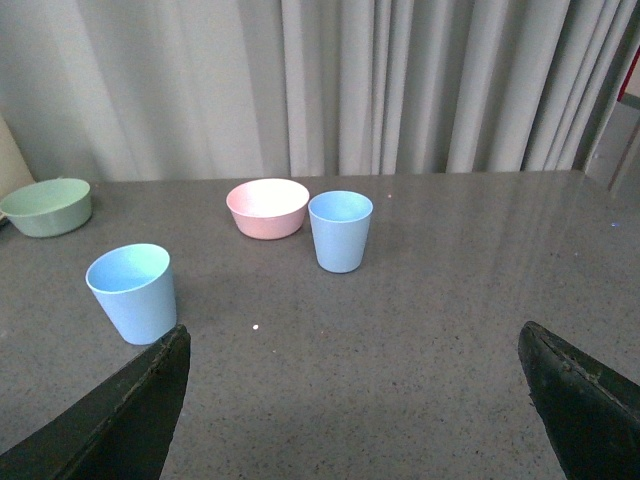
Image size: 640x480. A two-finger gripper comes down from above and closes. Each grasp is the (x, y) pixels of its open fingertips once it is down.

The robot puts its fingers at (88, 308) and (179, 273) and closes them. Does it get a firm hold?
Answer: Yes

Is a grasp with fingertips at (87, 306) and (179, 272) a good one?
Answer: Yes

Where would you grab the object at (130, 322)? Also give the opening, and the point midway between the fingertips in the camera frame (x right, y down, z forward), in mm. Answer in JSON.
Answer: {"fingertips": [[86, 304], [181, 274]], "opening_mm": 90, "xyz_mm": [-182, 44, 393]}

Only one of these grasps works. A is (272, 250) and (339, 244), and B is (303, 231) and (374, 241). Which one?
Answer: B

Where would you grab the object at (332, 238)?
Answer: [[303, 238], [376, 239]]

